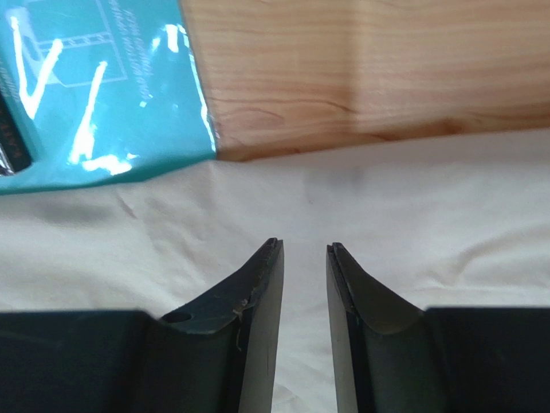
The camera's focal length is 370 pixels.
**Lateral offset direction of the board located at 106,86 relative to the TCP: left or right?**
left

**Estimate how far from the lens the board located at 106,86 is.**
17.3 centimeters

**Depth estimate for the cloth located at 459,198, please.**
18.8 centimeters

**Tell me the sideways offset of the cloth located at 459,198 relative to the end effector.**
right: 8.0 centimeters

